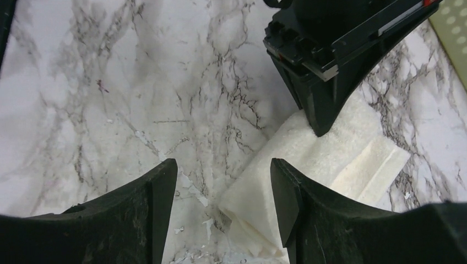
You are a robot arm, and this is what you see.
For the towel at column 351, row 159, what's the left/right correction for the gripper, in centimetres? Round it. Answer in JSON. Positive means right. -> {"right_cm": 11}
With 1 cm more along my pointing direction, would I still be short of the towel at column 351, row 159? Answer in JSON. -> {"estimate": true}
